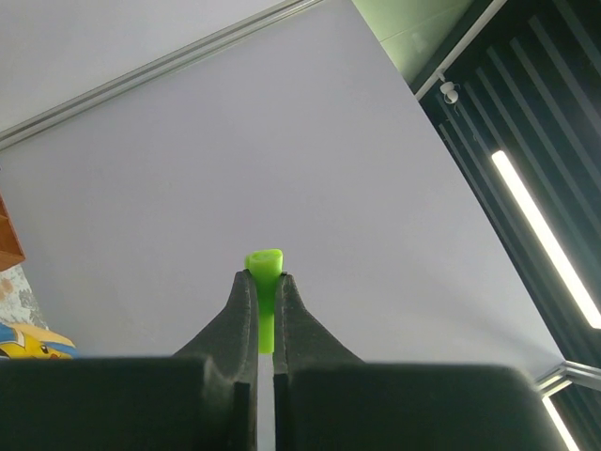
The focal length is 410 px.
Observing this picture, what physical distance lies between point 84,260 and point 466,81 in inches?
98.18

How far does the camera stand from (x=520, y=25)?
218.9 centimetres

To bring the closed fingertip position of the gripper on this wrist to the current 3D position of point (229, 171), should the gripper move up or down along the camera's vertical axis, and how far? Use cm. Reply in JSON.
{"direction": "up", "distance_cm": 14.3}

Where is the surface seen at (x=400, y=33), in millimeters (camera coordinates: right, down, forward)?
(521, -1007, 2152)

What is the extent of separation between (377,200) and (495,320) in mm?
374

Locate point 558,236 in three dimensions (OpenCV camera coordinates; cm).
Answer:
(149.2, 6.3, 241.9)

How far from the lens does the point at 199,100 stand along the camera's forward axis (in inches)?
36.68

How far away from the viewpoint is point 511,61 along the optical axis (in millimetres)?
2291

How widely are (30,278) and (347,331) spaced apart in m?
0.696

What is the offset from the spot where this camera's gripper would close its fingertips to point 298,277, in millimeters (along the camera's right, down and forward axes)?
(5, 95, 745)

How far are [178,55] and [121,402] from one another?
101.1cm

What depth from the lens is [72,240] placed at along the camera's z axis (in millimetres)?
853

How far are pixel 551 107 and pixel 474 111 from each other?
554mm

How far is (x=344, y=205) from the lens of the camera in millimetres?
925

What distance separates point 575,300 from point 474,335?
6.971 ft

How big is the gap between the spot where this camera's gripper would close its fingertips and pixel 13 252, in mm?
751

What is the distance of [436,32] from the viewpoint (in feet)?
7.697

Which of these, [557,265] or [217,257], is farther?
[557,265]

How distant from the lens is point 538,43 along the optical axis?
2.167 metres

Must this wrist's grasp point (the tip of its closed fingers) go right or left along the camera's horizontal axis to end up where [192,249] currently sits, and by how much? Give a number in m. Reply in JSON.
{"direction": "left", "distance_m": 0.230}

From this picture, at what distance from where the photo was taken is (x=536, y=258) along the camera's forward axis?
273.6cm

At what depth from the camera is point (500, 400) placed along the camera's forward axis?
0.108ft

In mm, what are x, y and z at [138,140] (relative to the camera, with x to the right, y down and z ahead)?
(-372, -195, 904)

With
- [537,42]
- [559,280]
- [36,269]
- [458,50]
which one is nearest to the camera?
[36,269]

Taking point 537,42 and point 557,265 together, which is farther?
point 557,265

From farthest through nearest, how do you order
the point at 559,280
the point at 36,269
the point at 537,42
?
the point at 559,280
the point at 537,42
the point at 36,269

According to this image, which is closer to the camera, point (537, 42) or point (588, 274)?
point (537, 42)
